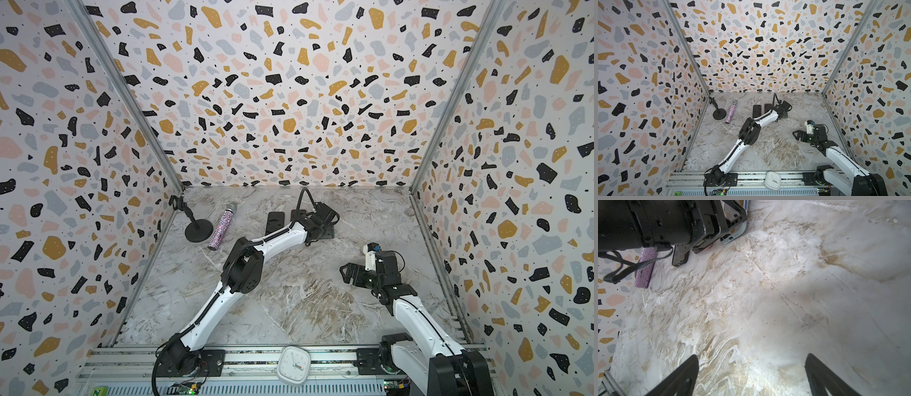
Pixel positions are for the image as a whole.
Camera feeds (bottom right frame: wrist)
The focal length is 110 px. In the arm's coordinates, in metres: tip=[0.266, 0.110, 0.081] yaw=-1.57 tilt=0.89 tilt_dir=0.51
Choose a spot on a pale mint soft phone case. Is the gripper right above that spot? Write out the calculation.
Pale mint soft phone case: at (743, 229)
Where the gripper would land: (776, 349)
Offset right in the picture ≈ -0.049 m
Offset up in the picture ≈ 0.203 m
Picture right, in the arm's axes = (cos(yaw), sin(yaw)) = (cos(-1.57), sin(-1.57)) = (0.001, -1.000)
Picture up, in the arm's axes = (-sin(yaw), cos(yaw)) = (1.000, 0.001)
Move = offset right · picture right + offset up · picture up = -0.049 · (0.001, -1.000) + 0.203 · (1.000, 0.001) = (0.203, 0.049) m
Goal = tip + move = (0.266, 0.110) + (0.203, 0.049) = (0.469, 0.159) m
Length of the move = √(0.203² + 0.049²) = 0.209 m
Lined up (within 0.02 m)? 0.209 ≥ 0.02, so no
